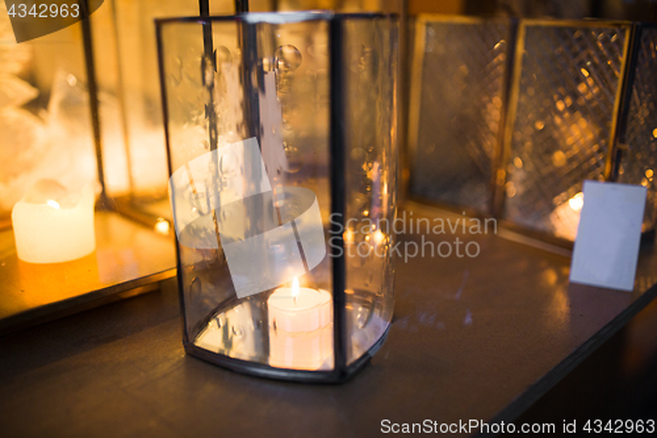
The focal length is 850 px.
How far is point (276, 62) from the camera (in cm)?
50.3
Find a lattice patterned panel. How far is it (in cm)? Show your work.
Location: (560, 120)
Edge pixels: (539, 228), (584, 23)
Apparent size = √((584 − 539)² + (228 − 23)²) = 210 px
Physical size ≈ 17.6 cm
Distance from the camera = focal length × physical size ÷ apparent size = 850 × 17.6 ÷ 210 = 71.2 cm
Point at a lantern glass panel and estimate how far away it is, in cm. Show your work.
Location: (457, 108)
Edge pixels: (450, 205), (464, 17)
Apparent size = √((464 − 450)² + (205 − 17)²) = 189 px
Physical size ≈ 17.9 cm
Distance from the camera = focal length × physical size ÷ apparent size = 850 × 17.9 ÷ 189 = 80.5 cm
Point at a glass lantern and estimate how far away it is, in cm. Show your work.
Location: (281, 186)
Edge pixels: (276, 15), (292, 378)
Apparent size = √((292 − 276)² + (378 − 15)²) = 363 px
Physical size ≈ 22.4 cm
Distance from the camera = focal length × physical size ÷ apparent size = 850 × 22.4 ÷ 363 = 52.5 cm
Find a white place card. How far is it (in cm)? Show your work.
Location: (609, 236)
Edge pixels: (599, 286), (616, 183)
Apparent size = √((616 − 599)² + (286 − 183)²) = 104 px
Physical size ≈ 7.9 cm
Distance from the camera = focal length × physical size ÷ apparent size = 850 × 7.9 ÷ 104 = 64.6 cm
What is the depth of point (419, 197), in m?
0.85
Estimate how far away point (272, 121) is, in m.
0.52
